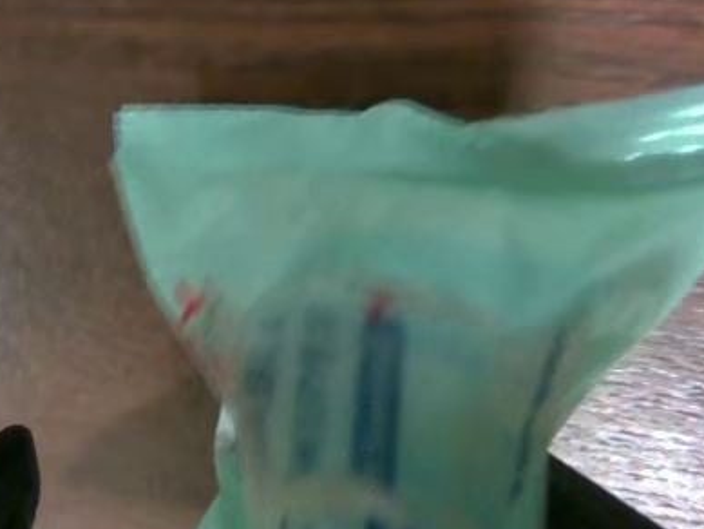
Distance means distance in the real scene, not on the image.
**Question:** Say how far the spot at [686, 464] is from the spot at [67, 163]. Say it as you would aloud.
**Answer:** Thirteen centimetres.

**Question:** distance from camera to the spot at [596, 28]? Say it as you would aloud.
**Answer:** Ten centimetres.

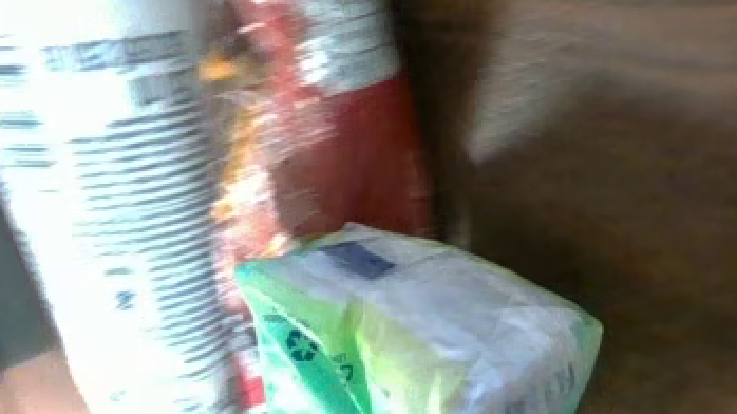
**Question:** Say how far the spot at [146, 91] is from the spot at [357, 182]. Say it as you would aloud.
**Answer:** Four centimetres.

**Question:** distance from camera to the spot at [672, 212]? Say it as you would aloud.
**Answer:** Nine centimetres.

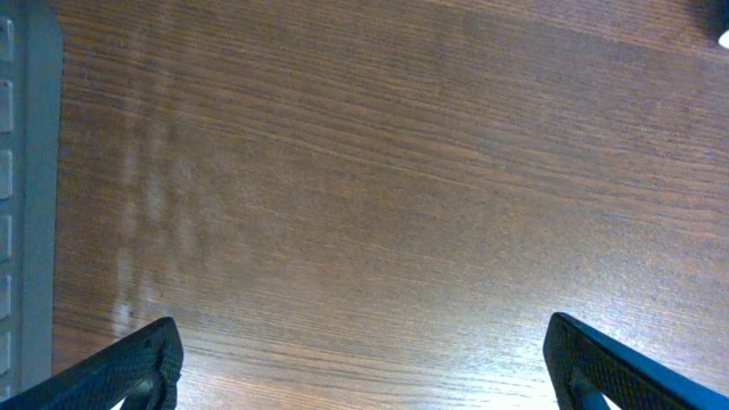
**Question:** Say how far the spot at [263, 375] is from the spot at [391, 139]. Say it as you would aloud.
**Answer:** Twenty centimetres.

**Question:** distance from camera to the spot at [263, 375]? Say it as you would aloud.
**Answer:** Twenty-seven centimetres.

